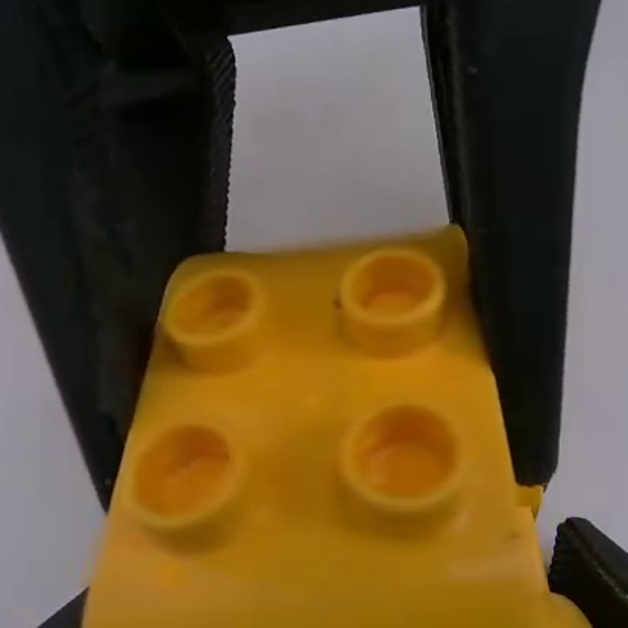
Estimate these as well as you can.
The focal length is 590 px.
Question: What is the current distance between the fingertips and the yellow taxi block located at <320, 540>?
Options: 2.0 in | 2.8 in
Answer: 2.0 in

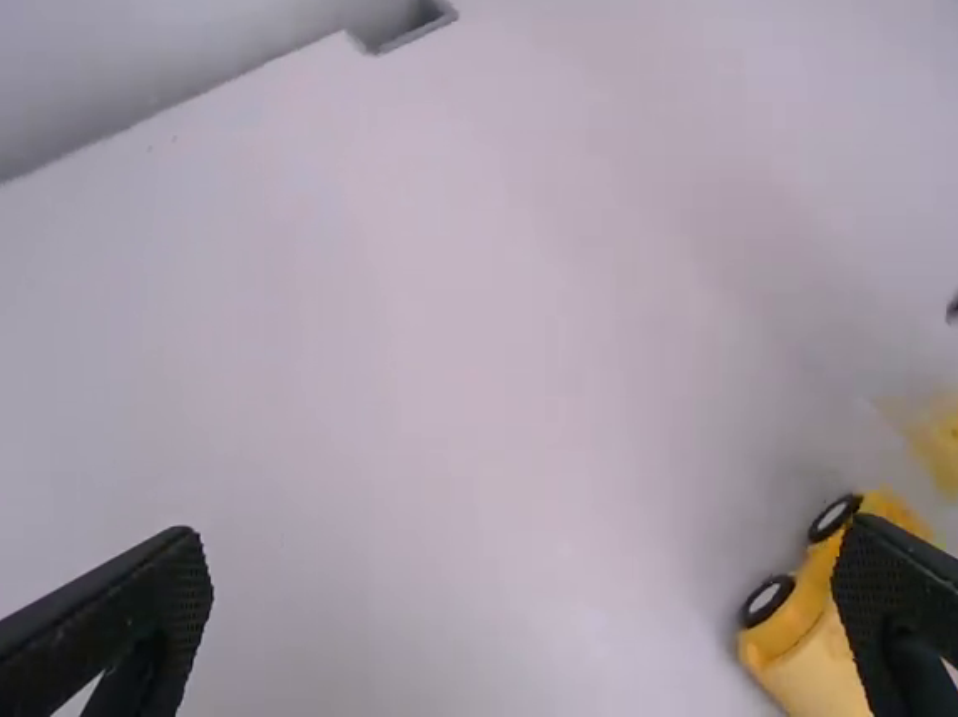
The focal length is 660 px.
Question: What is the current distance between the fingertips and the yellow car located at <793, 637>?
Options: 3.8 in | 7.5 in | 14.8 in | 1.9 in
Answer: 7.5 in

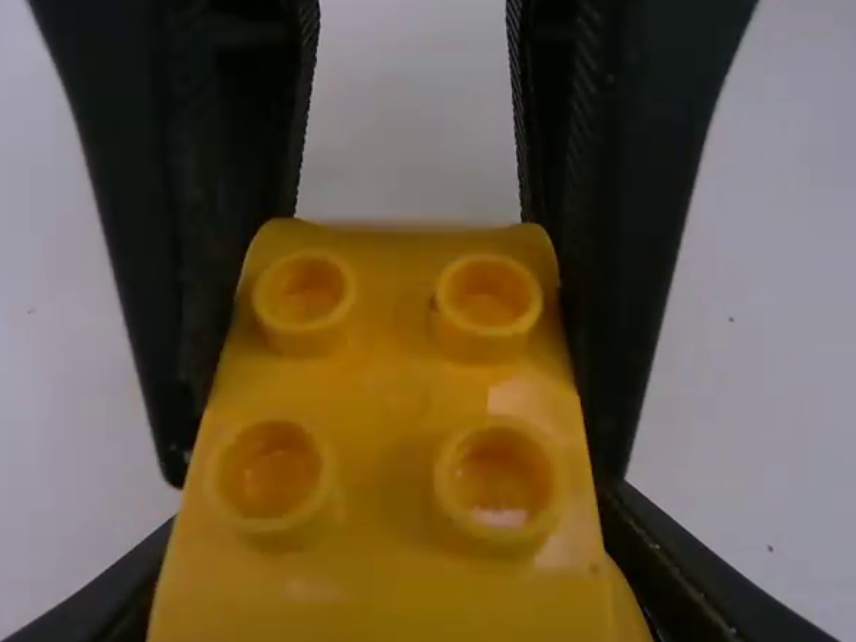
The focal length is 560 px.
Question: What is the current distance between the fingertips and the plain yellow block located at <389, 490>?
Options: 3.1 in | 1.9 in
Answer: 1.9 in

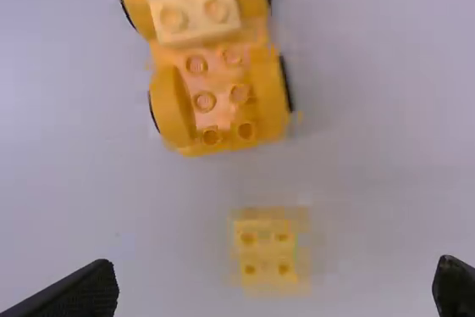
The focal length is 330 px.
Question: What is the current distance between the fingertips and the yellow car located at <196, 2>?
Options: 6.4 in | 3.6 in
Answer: 3.6 in

